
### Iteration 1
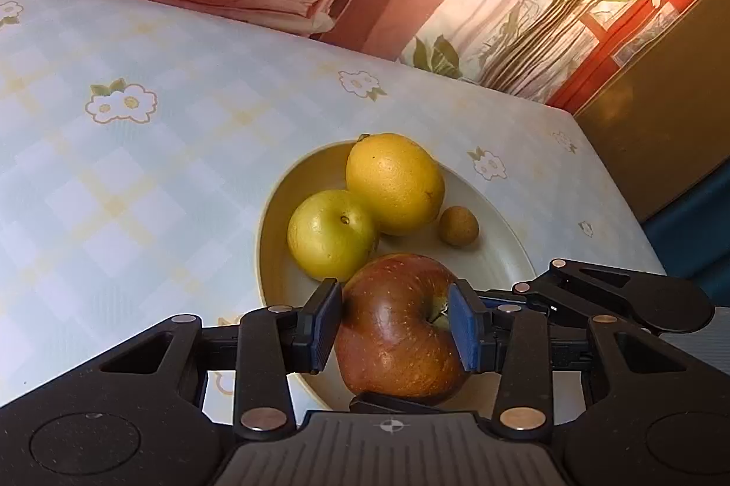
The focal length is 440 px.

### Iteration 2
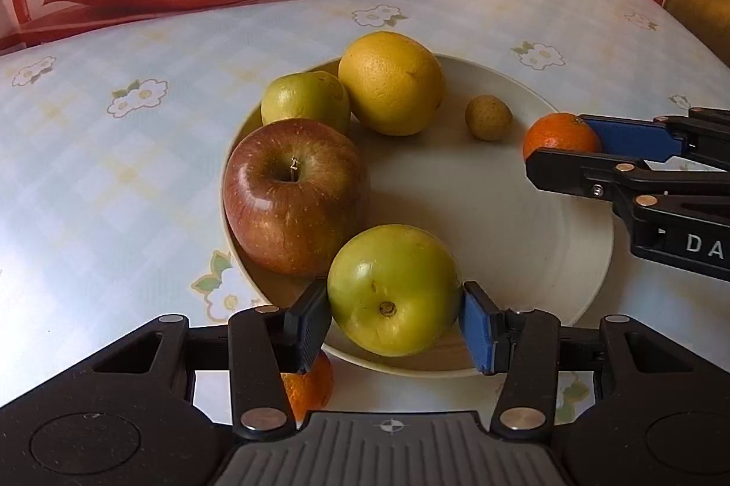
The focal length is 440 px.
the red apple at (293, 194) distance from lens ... 5.9 inches
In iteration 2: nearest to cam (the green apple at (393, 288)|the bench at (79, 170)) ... the green apple
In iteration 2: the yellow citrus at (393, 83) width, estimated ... 2.2 inches
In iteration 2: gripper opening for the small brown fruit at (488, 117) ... 1.0 inches
